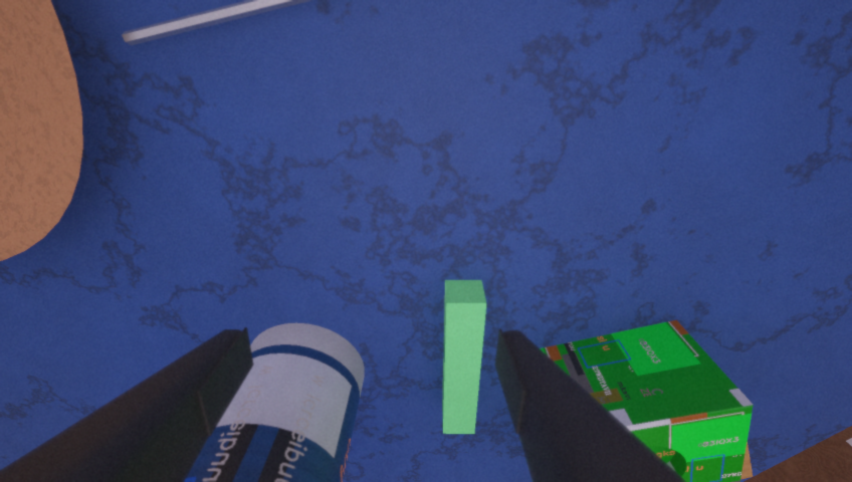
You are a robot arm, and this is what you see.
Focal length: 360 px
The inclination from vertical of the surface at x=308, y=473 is 0°.
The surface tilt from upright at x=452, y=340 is 90°.
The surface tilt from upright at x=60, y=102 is 64°.
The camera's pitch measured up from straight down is 28°.
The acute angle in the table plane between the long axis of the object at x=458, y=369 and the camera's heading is 2°.
